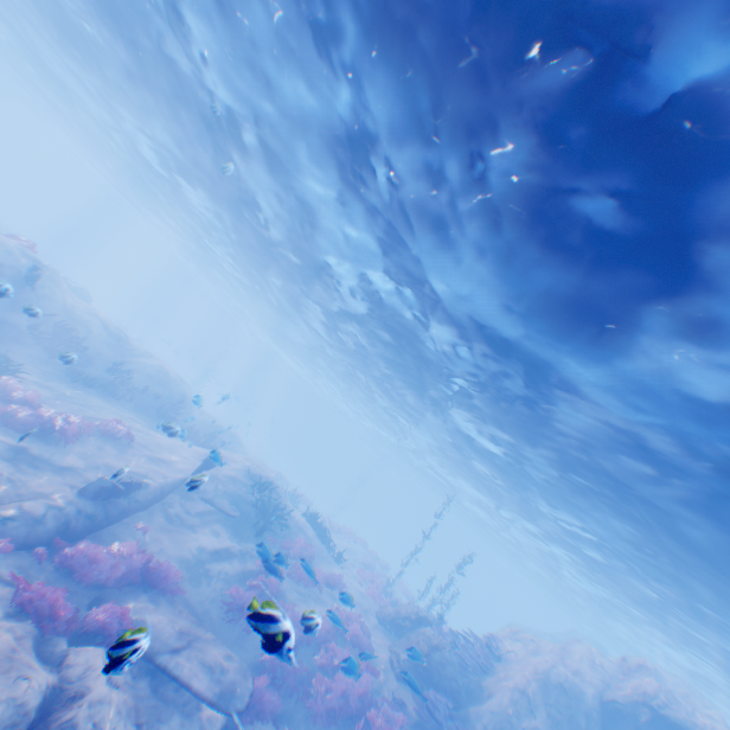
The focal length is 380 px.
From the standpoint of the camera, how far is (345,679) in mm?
12274

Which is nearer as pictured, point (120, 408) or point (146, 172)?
point (120, 408)

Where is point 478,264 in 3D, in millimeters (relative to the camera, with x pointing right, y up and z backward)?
(3182, 2815, -10719)

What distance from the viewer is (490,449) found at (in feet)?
73.8

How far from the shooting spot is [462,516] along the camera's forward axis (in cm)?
5456

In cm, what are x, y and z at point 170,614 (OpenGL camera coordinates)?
(-511, -653, -983)

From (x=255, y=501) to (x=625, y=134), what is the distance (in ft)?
57.6

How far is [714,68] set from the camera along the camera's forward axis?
477 centimetres

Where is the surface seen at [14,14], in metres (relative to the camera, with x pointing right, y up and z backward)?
(-22.79, 22.78, -24.89)

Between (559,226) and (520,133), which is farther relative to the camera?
(559,226)

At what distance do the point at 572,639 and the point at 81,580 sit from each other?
22.1m

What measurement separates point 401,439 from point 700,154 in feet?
126

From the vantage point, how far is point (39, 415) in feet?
41.8

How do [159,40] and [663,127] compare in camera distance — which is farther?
[159,40]

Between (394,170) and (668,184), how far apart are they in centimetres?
632

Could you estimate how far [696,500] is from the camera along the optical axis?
1172 cm

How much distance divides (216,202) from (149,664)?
2366 cm

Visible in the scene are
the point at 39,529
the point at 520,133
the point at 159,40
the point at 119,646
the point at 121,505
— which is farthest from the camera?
the point at 159,40

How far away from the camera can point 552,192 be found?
751 cm

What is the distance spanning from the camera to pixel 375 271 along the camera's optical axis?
1567 cm

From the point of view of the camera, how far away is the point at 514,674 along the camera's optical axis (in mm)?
15222

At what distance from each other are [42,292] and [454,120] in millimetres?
20245

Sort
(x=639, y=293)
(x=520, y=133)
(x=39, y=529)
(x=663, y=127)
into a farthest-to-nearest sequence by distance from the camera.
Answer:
(x=39, y=529) > (x=639, y=293) > (x=520, y=133) > (x=663, y=127)
